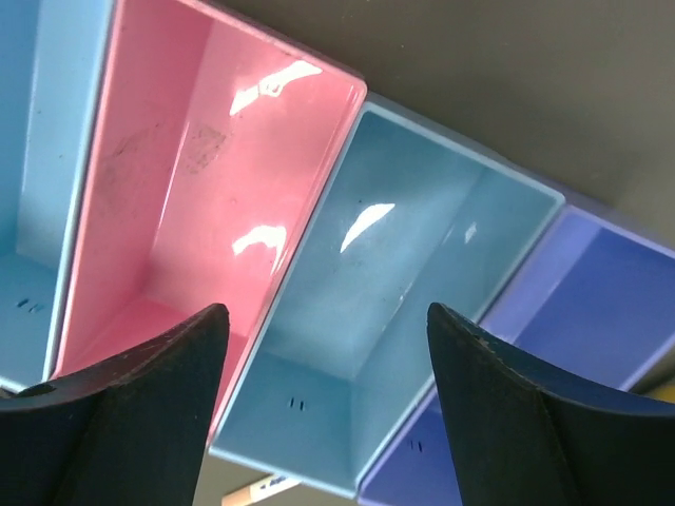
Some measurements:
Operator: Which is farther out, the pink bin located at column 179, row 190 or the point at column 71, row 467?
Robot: The pink bin located at column 179, row 190 is further away.
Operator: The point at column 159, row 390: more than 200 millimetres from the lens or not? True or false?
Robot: False
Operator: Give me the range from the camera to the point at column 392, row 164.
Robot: That's 20.5 centimetres.
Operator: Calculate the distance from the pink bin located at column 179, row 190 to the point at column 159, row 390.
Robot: It's about 14.9 centimetres.
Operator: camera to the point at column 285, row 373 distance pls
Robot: About 24.7 centimetres from the camera.
